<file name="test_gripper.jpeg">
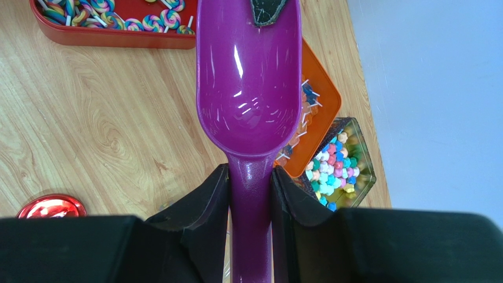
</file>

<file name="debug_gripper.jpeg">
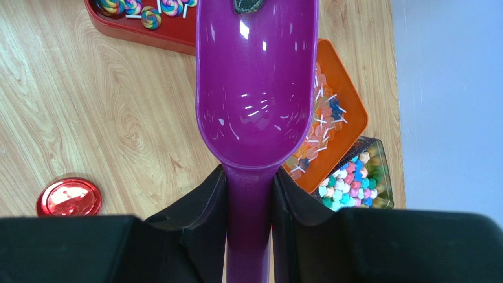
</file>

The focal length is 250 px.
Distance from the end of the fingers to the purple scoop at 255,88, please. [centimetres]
5.1 cm
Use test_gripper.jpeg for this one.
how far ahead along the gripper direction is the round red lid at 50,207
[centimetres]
3.7 cm
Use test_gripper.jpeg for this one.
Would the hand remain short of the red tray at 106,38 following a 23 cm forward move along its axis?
no
